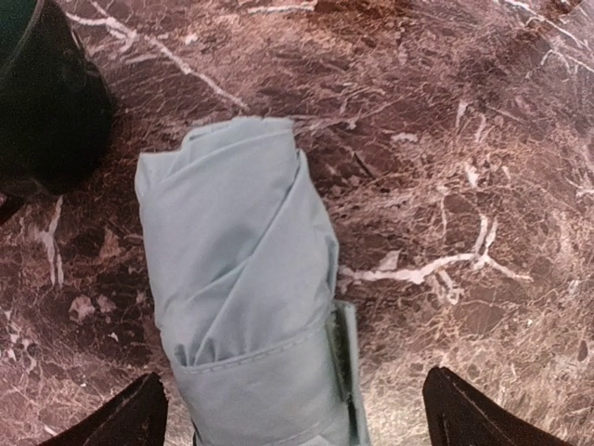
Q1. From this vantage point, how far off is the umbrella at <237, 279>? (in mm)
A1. approximately 79 millimeters

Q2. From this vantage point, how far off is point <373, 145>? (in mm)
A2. approximately 160 millimeters

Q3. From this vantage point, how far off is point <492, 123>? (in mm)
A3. approximately 172 millimeters

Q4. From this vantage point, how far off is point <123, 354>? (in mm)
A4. approximately 132 millimeters

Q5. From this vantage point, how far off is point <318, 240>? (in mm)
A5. approximately 92 millimeters

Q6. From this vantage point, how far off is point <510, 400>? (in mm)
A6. approximately 144 millimeters

